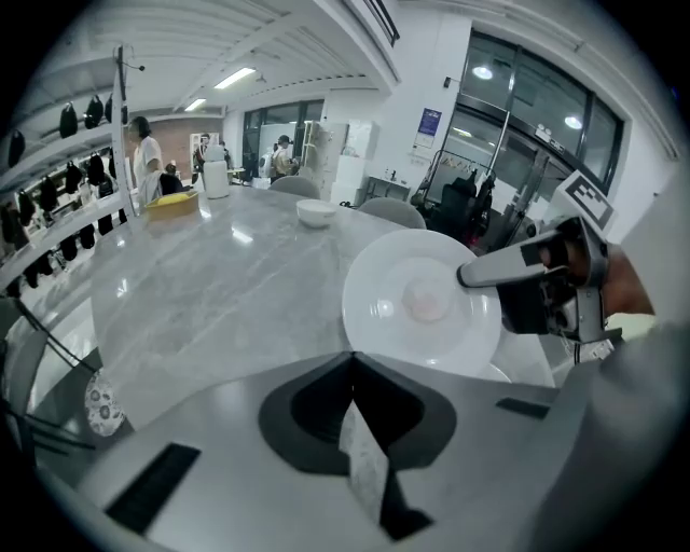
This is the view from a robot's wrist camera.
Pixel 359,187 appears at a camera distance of 2.65 meters.
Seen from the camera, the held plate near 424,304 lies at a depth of 0.15 meters.
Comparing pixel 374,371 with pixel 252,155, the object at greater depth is pixel 252,155.
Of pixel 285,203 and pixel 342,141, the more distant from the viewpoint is pixel 342,141.
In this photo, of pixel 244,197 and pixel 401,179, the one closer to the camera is pixel 244,197.
